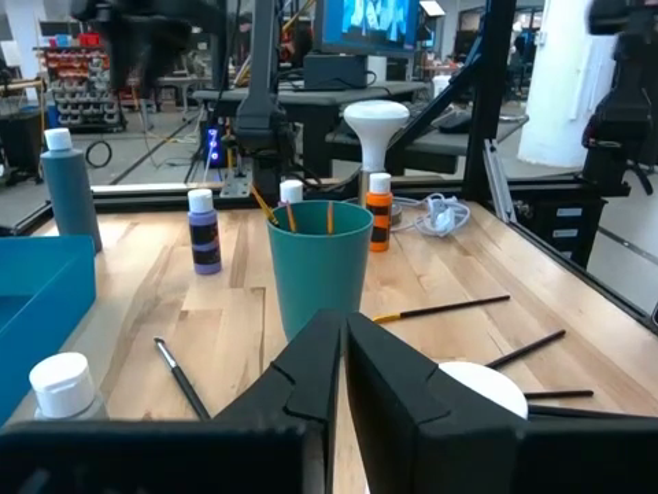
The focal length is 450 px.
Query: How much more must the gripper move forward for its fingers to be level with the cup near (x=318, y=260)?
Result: 8.6 inches.
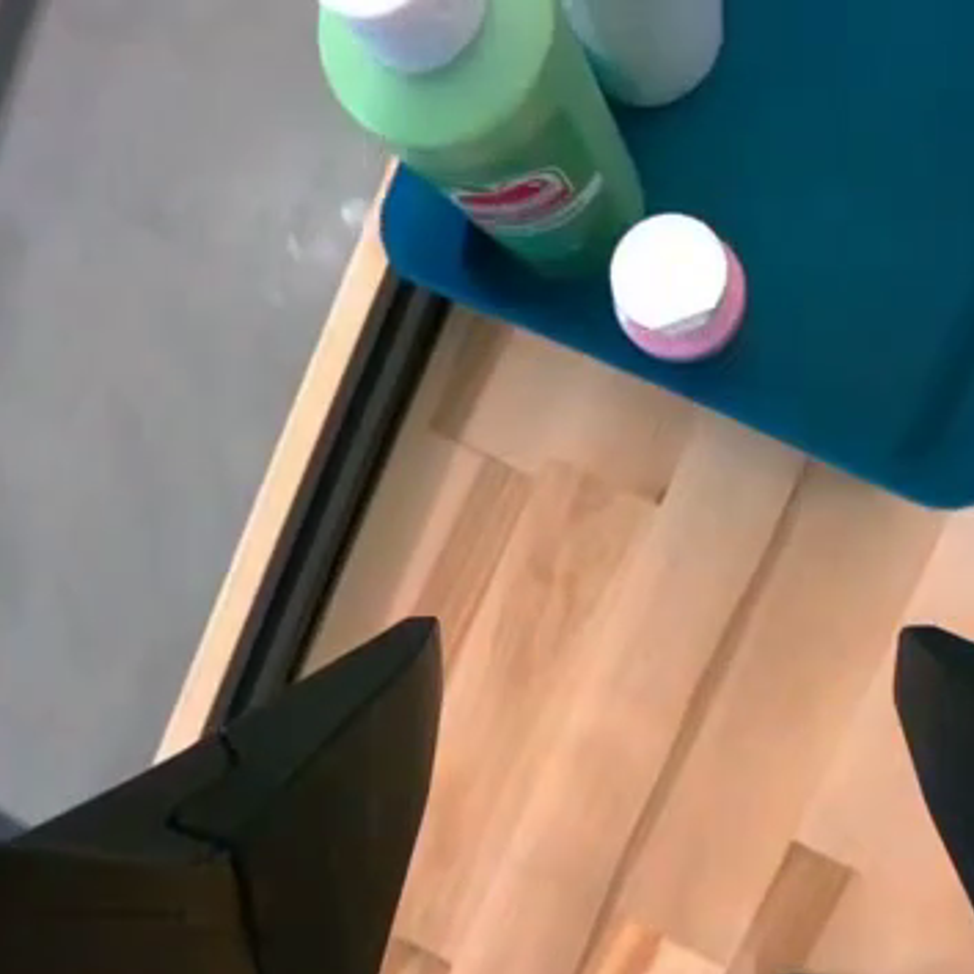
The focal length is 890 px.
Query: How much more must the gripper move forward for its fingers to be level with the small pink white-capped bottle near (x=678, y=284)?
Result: 4.4 inches.
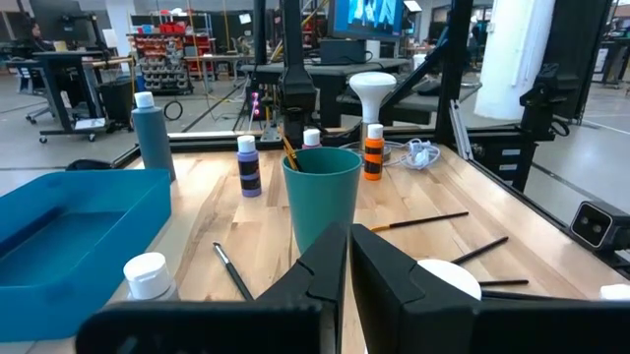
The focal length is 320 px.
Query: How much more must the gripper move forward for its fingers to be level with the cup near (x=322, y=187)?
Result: 7.7 inches.
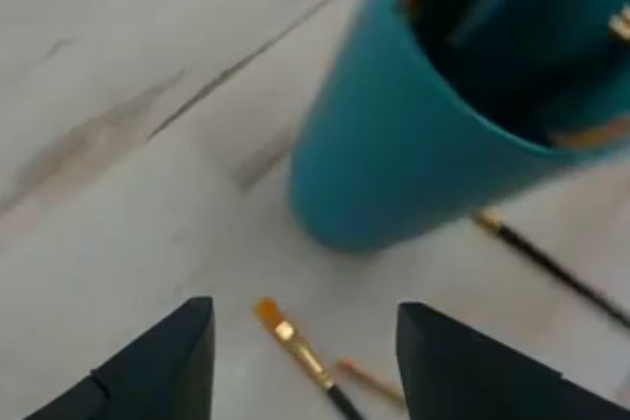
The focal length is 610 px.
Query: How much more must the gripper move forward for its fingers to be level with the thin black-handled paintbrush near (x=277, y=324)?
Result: 4.4 inches.
